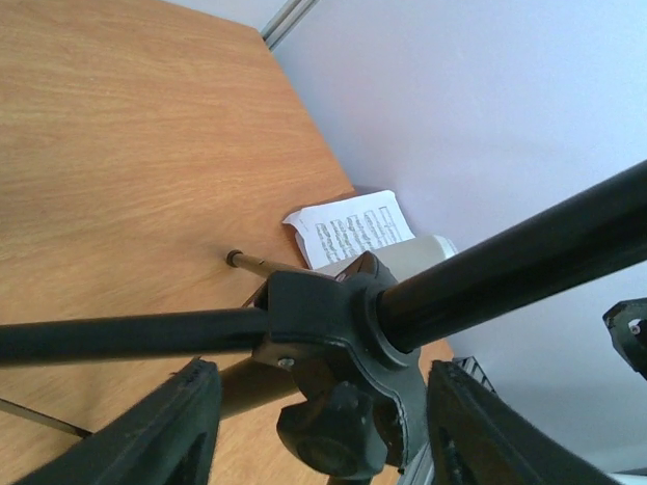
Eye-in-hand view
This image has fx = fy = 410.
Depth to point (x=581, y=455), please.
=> ~70.6 centimeters
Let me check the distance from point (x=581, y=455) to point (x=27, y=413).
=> ~82.2 centimeters
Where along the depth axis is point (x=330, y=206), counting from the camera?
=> ~61.7 centimeters
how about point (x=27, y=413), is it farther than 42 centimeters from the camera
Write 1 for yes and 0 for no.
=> 0
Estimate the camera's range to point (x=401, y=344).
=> ~11.4 centimeters
